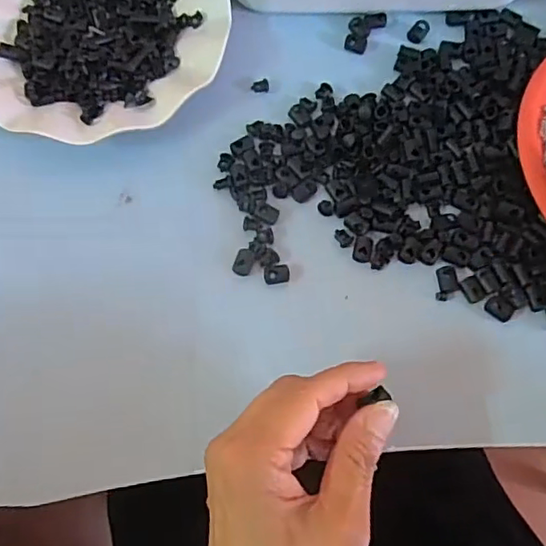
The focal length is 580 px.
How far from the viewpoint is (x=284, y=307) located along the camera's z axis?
0.346m

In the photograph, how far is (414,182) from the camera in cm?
36.9

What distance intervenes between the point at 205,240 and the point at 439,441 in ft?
0.571

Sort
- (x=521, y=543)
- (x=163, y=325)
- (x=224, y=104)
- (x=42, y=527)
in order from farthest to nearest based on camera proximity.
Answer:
(x=42, y=527), (x=521, y=543), (x=224, y=104), (x=163, y=325)

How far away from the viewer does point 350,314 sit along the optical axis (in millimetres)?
348

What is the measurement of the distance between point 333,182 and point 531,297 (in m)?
0.134

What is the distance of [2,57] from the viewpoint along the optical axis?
364 mm

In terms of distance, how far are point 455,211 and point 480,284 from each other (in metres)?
0.047

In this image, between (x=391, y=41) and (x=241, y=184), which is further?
(x=391, y=41)

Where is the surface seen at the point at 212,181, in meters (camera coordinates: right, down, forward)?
(-0.038, -0.057, 0.362)

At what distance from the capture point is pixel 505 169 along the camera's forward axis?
36.8cm

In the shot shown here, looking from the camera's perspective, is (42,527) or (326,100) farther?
(42,527)

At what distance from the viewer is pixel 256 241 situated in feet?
1.157

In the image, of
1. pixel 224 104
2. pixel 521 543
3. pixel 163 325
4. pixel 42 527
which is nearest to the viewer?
pixel 163 325

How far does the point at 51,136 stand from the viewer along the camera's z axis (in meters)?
0.347

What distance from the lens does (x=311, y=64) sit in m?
0.395

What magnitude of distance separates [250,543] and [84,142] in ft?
0.791

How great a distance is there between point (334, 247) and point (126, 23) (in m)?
0.206

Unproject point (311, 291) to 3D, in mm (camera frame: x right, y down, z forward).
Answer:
(23, 11, 350)

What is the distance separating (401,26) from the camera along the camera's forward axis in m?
0.407

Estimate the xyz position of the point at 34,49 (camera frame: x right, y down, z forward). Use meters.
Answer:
(-0.157, -0.147, 0.370)

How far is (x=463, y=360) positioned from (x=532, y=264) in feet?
0.234
